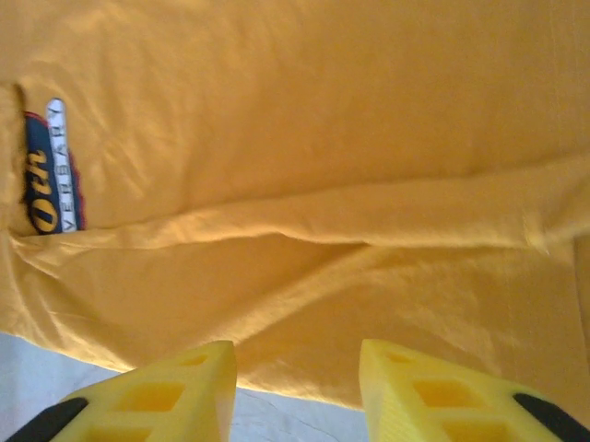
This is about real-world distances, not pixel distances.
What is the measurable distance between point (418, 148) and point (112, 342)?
0.248 meters

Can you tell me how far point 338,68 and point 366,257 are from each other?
89mm

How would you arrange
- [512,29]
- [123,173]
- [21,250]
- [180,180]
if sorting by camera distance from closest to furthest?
[512,29] → [180,180] → [123,173] → [21,250]

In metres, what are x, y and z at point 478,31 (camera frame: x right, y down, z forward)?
(0.074, -0.075, 0.141)

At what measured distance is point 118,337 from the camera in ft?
0.867

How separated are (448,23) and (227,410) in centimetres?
16.0

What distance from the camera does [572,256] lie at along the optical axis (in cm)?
13.3

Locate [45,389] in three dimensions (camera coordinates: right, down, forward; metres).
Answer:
(-0.230, 0.157, 0.337)

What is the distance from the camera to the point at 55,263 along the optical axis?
0.300m

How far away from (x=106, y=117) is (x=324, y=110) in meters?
0.166

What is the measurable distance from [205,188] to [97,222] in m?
0.110

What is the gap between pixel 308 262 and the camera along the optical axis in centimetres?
18.4

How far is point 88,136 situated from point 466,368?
0.281m

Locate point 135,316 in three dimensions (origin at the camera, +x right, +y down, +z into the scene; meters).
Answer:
(-0.109, 0.066, 0.254)

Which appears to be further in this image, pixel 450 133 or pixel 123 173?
pixel 123 173

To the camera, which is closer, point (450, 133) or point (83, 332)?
point (450, 133)

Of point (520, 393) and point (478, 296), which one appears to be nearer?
point (520, 393)

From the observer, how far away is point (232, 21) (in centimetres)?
19.5

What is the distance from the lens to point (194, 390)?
69 mm

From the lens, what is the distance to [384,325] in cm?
16.9

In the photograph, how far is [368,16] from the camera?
0.526 feet

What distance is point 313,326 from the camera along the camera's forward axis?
7.29 inches

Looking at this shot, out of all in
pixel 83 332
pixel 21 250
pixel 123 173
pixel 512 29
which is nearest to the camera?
pixel 512 29
